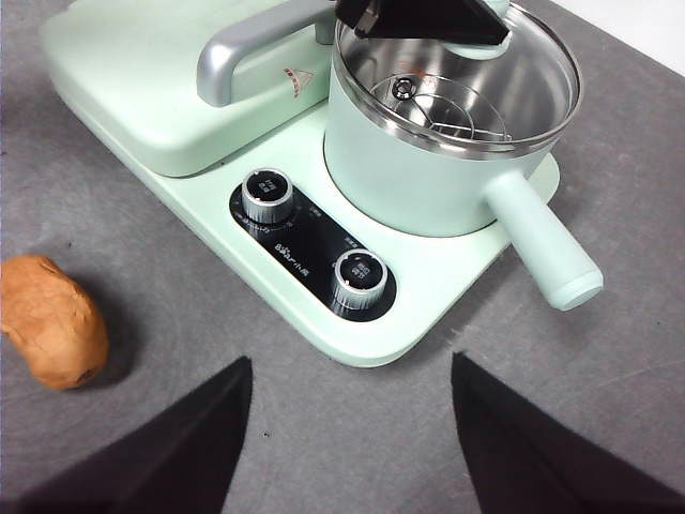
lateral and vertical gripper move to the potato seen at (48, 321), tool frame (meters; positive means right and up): [-0.175, -0.065]
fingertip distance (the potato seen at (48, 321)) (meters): 0.236
